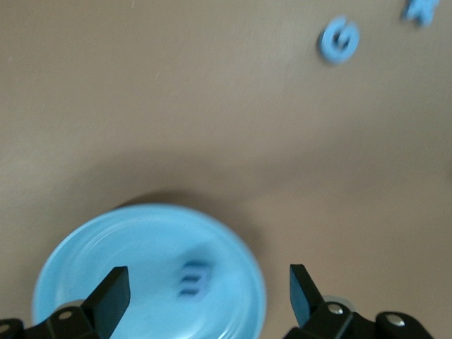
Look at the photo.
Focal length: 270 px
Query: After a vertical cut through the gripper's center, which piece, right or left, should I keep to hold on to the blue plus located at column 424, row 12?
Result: Right
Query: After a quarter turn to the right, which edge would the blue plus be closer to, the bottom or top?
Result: Bottom
